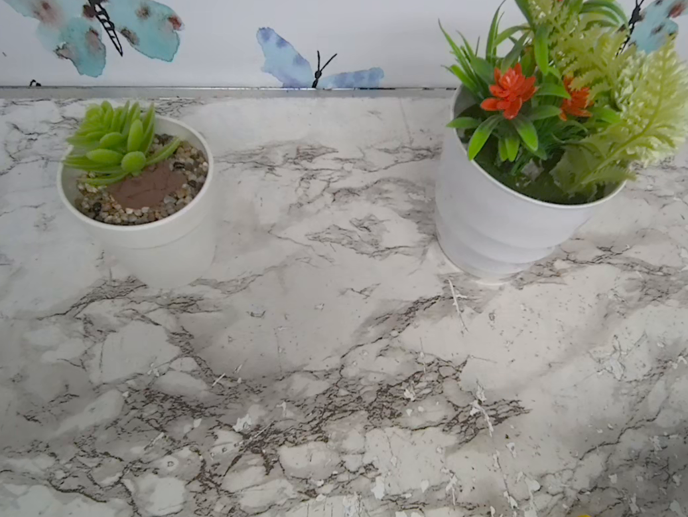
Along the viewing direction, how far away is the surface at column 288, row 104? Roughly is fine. 47cm
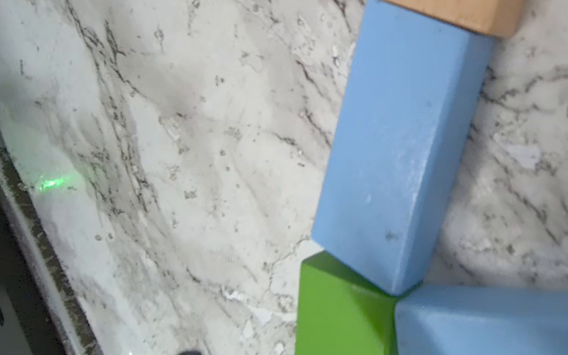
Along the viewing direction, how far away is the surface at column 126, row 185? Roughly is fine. 23cm
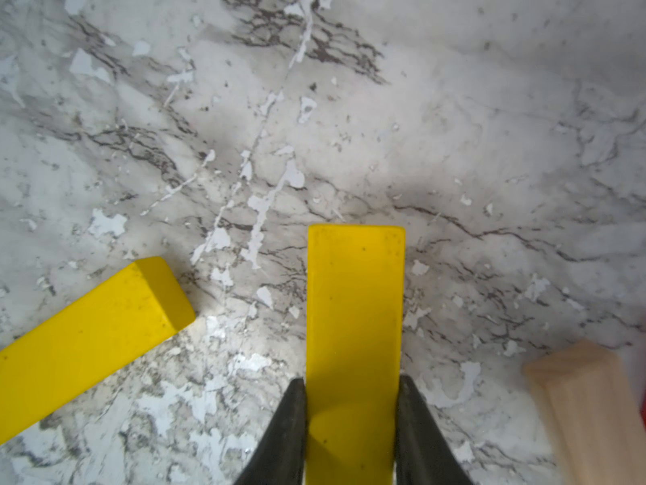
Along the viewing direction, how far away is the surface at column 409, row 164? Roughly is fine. 11cm
